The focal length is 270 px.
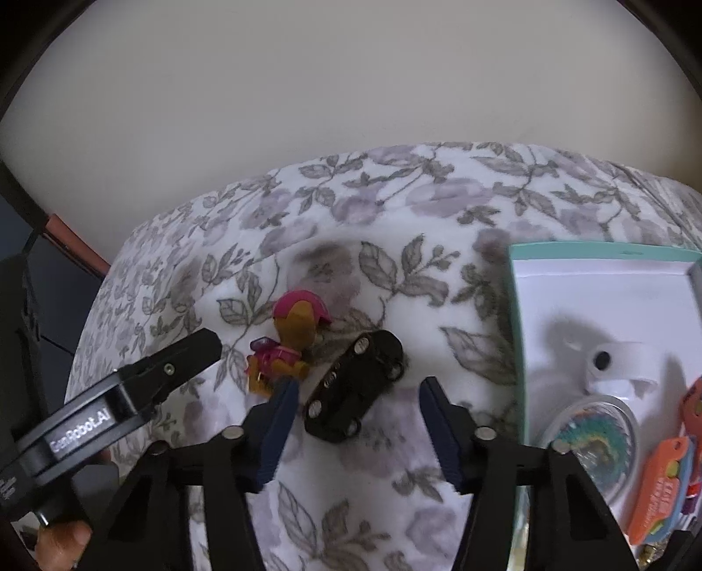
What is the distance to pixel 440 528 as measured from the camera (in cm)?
11.2

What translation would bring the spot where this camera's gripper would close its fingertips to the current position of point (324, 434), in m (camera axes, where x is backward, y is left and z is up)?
(-0.010, 0.019, -0.033)

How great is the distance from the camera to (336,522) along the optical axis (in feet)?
0.429

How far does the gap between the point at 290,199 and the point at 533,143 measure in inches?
11.77

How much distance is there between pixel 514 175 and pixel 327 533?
328mm

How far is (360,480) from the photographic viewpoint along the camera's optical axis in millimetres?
141

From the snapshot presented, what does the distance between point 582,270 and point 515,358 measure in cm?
8.8

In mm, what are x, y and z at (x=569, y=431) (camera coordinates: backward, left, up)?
(-90, -103, -59)

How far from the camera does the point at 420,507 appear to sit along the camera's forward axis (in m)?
0.122

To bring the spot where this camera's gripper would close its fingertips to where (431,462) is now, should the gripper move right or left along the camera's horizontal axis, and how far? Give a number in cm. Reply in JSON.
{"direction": "right", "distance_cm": 4.2}

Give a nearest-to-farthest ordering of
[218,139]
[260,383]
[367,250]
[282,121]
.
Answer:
[260,383] → [367,250] → [282,121] → [218,139]

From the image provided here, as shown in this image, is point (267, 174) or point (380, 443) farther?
point (267, 174)

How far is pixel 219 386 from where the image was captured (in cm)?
20.5

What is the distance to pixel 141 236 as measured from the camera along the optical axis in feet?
1.589

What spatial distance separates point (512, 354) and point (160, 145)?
59.5 cm

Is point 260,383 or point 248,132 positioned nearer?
point 260,383

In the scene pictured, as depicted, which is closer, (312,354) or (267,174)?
(312,354)

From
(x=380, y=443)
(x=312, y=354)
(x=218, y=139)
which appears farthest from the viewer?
(x=218, y=139)

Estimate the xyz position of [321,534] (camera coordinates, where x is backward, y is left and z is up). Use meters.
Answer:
(-0.129, 0.022, -0.144)

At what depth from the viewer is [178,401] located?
0.213 m

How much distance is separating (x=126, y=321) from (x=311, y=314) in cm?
38.7

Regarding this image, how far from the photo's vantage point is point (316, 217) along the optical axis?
25.8cm

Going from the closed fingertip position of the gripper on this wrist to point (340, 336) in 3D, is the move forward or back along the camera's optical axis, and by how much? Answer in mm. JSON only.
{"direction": "forward", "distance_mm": 60}

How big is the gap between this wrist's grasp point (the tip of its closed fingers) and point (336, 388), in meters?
0.018

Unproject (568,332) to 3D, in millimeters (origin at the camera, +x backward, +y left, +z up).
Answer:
(-133, -136, -14)

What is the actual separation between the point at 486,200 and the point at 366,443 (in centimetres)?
21.2

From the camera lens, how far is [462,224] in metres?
0.198
